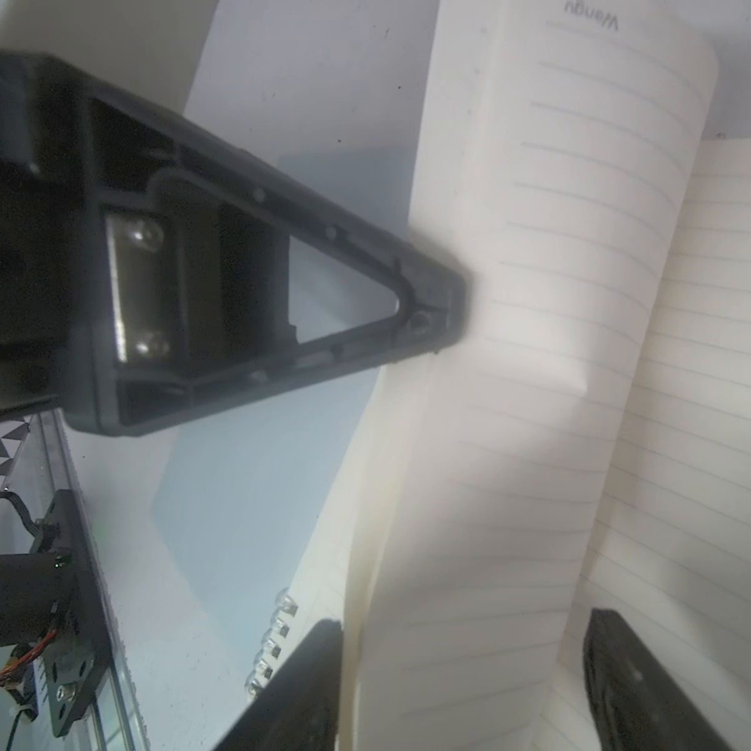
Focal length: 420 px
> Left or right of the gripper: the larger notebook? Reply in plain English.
To line up with the larger notebook, the gripper must shift right.
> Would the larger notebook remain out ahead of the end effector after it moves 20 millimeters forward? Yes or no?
yes
